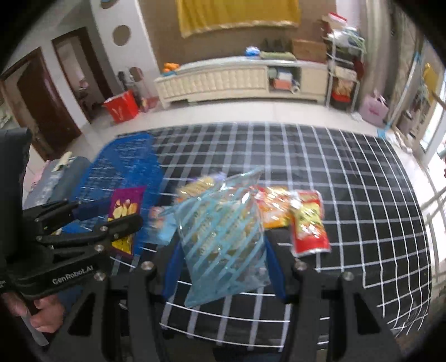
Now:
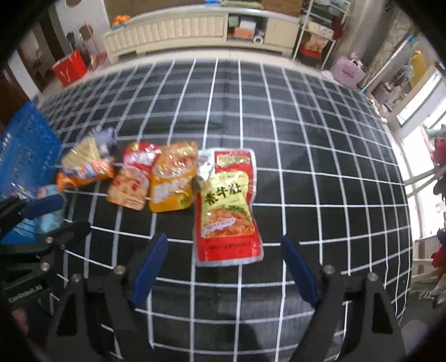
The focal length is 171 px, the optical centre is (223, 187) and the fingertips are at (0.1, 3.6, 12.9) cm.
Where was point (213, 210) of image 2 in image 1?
[304, 224]
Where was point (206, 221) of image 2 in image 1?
[301, 230]
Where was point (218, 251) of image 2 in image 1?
[309, 246]
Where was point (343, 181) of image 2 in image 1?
[371, 207]
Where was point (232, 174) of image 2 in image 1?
[310, 205]
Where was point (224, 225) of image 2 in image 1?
[312, 232]
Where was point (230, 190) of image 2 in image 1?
[312, 213]
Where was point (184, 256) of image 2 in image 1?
[286, 253]
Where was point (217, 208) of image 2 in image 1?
[306, 223]
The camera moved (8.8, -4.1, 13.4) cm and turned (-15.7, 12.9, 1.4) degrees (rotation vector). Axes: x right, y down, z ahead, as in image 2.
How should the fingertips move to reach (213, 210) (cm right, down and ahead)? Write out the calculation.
Match in image 1: (304, 224)
Lens distortion: too large to triangulate
Estimated depth ≈ 17.1 cm
Right of the camera = (x - centre x) × depth / focal length = (213 - 223) × 17.1 / 171 = -1.0 cm
Down from the camera = (y - centre y) × depth / focal length = (210 - 187) × 17.1 / 171 = 2.3 cm
From the fingertips = (right, down, depth) - fingertips = (-1.0, 2.3, 17.1) - (0.1, 3.6, 12.9) = (-1.1, -1.3, 4.2) cm
Is that point where the fingertips would close? no
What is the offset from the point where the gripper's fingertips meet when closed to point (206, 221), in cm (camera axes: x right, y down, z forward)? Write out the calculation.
Match in image 1: (301, 230)
Lens distortion: too large to triangulate
Estimated depth ≈ 16.9 cm
Right of the camera = (x - centre x) × depth / focal length = (206 - 223) × 16.9 / 171 = -1.7 cm
Down from the camera = (y - centre y) × depth / focal length = (221 - 187) × 16.9 / 171 = 3.4 cm
From the fingertips = (right, down, depth) - fingertips = (-1.7, 3.4, 16.9) - (0.1, 3.6, 12.9) = (-1.8, -0.2, 4.0) cm
Is that point where the fingertips would close? no
